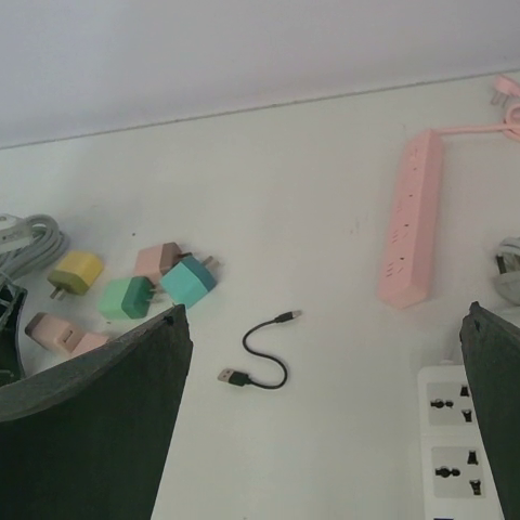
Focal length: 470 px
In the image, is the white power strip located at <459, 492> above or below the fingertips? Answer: below
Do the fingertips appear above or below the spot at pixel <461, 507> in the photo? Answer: above
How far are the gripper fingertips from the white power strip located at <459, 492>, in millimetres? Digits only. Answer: 231
